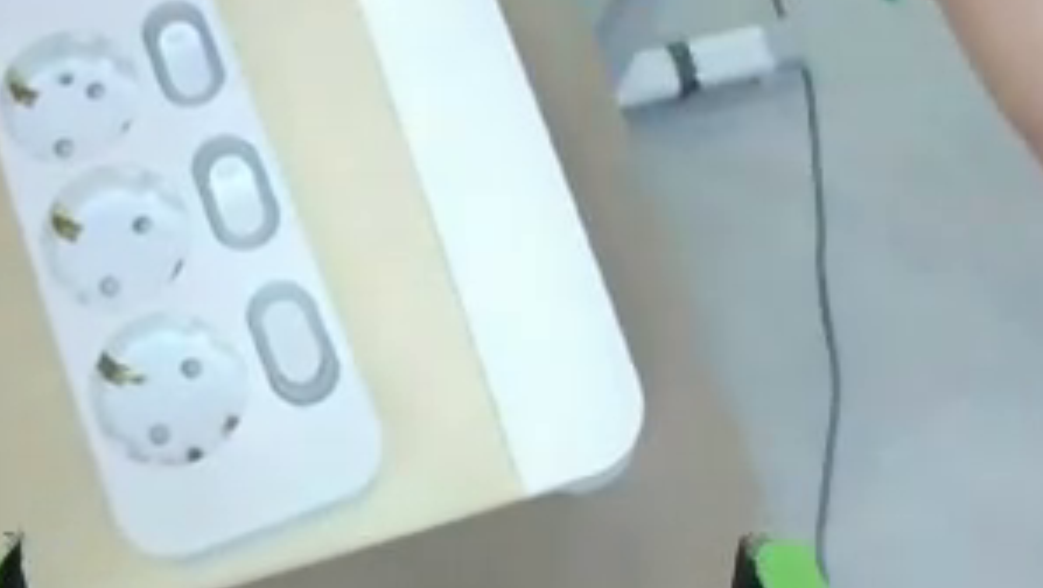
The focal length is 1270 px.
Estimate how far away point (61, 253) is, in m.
0.319
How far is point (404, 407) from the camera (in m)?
0.342
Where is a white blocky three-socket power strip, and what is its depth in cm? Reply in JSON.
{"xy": [225, 407], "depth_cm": 30.4}
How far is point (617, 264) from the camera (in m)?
0.410
